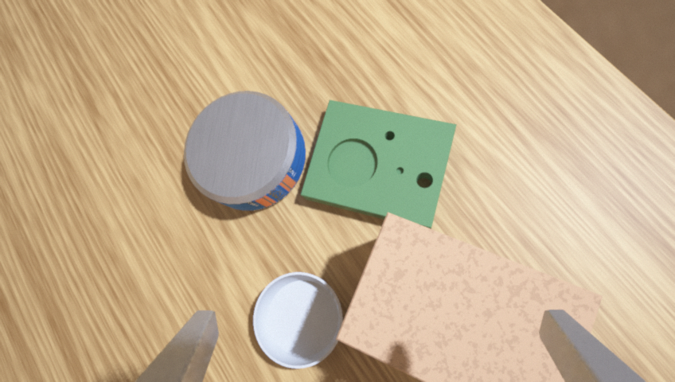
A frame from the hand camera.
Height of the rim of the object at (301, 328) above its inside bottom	14mm
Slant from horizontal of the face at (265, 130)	0 degrees
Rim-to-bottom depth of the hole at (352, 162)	5mm
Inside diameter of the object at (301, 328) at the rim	58mm
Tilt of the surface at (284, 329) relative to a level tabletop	0 degrees
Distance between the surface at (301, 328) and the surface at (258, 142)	132mm
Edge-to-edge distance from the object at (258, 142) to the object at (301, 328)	53mm
